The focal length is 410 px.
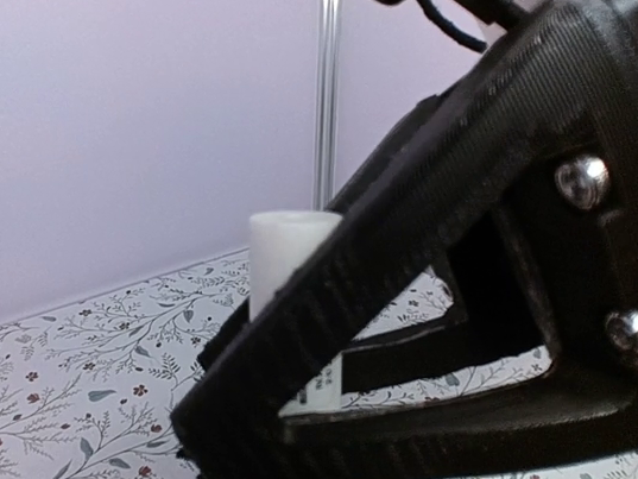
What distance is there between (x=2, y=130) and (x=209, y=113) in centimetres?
33.4

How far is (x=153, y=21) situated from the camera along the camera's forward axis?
51.3cm

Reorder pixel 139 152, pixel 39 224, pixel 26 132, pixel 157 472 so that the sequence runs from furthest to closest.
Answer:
1. pixel 139 152
2. pixel 39 224
3. pixel 26 132
4. pixel 157 472

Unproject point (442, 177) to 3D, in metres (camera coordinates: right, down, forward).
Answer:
(0.015, -0.007, 0.046)

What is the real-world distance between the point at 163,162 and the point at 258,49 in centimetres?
26.6

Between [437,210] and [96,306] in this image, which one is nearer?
[437,210]

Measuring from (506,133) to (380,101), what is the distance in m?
0.739

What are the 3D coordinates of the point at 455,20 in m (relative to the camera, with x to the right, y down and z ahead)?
(0.232, -0.361, 0.583)

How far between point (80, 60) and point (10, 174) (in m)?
0.186

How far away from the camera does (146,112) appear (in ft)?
1.826

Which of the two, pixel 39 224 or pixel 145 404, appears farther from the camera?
pixel 39 224

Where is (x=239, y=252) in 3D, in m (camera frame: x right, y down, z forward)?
(-0.145, 0.024, 0.728)

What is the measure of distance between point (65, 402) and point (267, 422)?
42.0 centimetres

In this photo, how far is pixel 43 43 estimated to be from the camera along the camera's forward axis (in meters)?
0.409

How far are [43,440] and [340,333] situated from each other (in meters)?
0.407

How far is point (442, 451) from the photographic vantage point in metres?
0.052

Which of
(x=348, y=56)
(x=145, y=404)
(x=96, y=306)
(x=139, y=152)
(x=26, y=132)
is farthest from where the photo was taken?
(x=348, y=56)

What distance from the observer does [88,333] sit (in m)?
0.466

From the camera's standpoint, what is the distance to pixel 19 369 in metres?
0.378

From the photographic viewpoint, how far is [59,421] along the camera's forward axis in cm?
32.4

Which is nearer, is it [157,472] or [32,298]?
[157,472]

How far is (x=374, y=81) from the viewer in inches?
28.72

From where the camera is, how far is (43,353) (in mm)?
413
